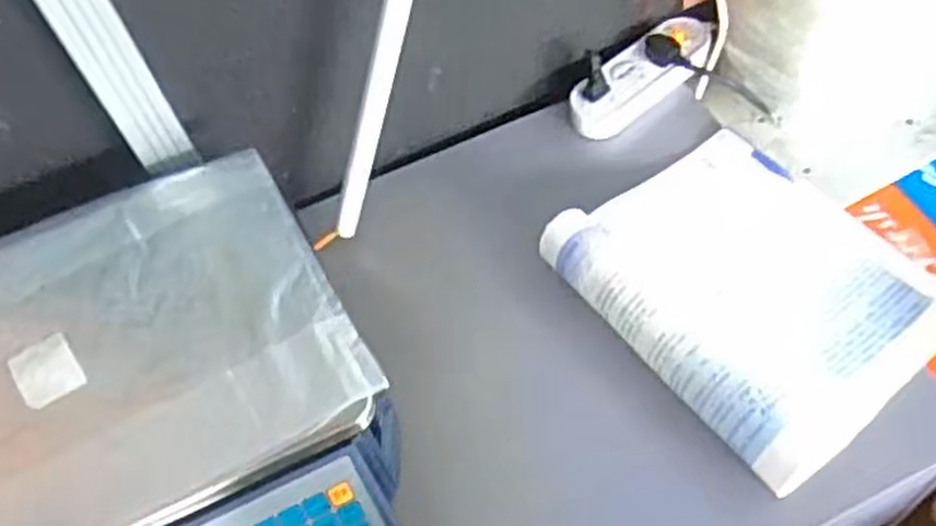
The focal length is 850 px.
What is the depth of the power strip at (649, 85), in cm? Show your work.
Edge pixels: (572, 126), (709, 22)
True size ≈ 17.5 cm
Size in pixels = √((709 - 572)² + (126 - 22)²) = 172 px
Distance = focal length × true size / size in pixels = 850 × 17.5 / 172 = 86.5 cm
